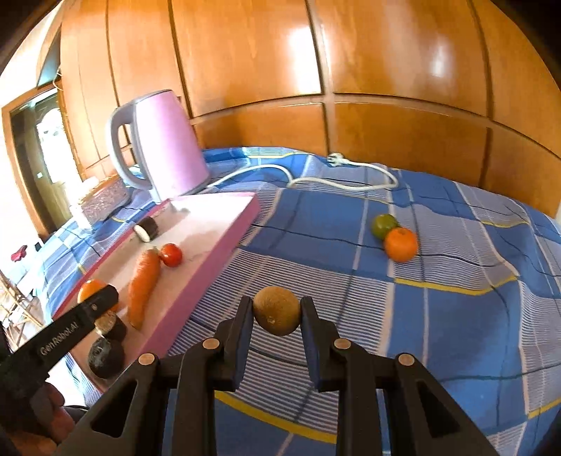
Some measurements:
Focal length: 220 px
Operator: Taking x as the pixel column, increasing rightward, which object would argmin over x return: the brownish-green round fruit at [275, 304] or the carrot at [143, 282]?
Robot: the carrot
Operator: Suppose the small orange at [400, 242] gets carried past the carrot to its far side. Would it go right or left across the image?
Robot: left
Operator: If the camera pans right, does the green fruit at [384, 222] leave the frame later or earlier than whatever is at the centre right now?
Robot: later
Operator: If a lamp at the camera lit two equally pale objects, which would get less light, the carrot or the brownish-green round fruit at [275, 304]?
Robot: the carrot
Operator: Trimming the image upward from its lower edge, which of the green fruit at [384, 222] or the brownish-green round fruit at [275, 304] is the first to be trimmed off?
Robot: the brownish-green round fruit
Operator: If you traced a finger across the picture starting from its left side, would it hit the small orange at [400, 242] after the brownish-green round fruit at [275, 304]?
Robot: yes
